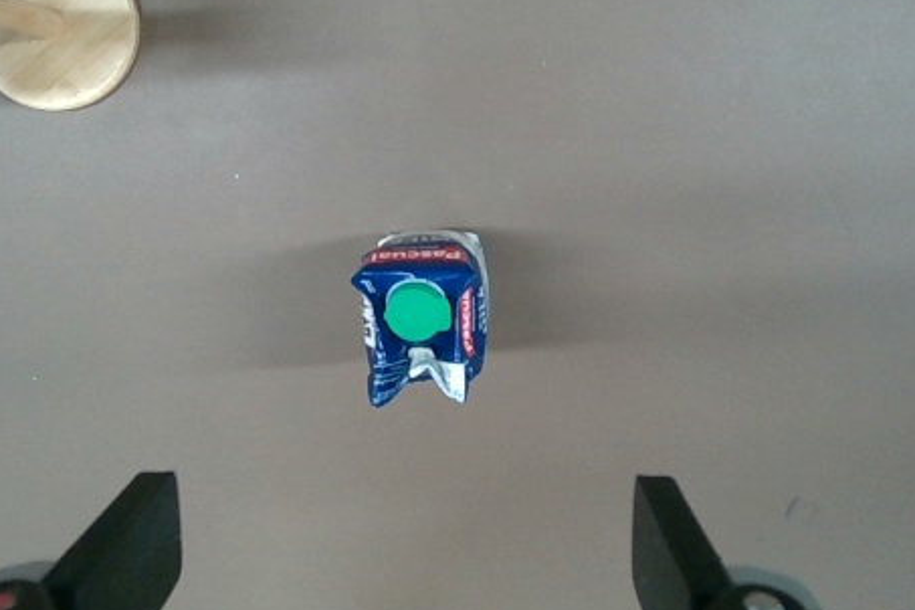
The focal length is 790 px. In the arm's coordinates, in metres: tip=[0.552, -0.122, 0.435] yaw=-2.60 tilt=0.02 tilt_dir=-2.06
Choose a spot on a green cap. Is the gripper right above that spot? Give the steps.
Green cap: at (419, 310)
Going straight down, the gripper lands at: (429, 308)
Offset right in the picture ≈ -0.005 m
Offset up in the picture ≈ -0.001 m
Picture right, in the arm's axes = (cos(yaw), sin(yaw)) = (cos(-2.60), sin(-2.60)) = (-0.857, -0.516)
Picture up, in the arm's axes = (-sin(yaw), cos(yaw)) = (0.516, -0.857)
Move = offset right · picture right + offset up · picture up = -0.005 · (-0.857, -0.516) + (-0.001) · (0.516, -0.857) = (0.004, 0.003) m
Target = tip + move = (0.552, -0.122) + (0.004, 0.003) = (0.556, -0.119) m
Length of the move = √(0.004² + 0.003²) = 0.005 m
Lined up (within 0.02 m)? 0.005 < 0.02, so yes
